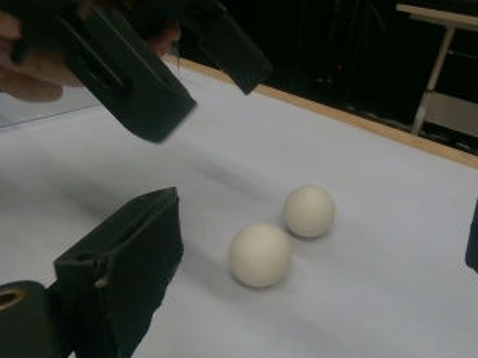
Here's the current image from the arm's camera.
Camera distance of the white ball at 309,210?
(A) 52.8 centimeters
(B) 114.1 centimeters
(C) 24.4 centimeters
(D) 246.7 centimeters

(C)

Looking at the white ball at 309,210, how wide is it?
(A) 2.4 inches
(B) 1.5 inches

(B)

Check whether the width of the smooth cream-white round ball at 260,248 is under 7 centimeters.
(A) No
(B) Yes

(B)

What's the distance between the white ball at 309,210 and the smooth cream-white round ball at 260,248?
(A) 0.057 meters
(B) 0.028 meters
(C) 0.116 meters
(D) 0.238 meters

(A)

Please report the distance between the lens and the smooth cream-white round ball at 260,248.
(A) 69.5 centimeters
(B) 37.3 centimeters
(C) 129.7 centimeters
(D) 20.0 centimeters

(D)

